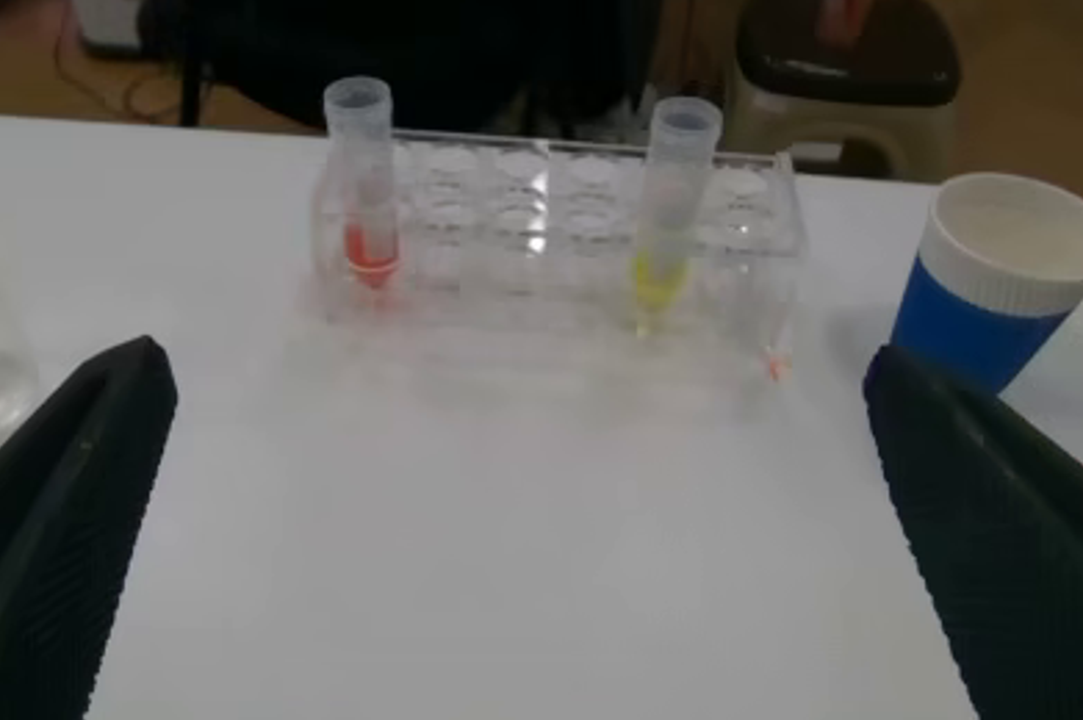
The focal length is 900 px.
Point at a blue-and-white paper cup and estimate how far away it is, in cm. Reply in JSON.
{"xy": [1023, 247], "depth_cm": 39.8}
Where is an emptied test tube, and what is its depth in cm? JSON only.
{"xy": [358, 98], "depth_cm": 41.4}
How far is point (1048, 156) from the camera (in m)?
1.85
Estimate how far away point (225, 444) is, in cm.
43.2
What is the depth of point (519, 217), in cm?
45.0
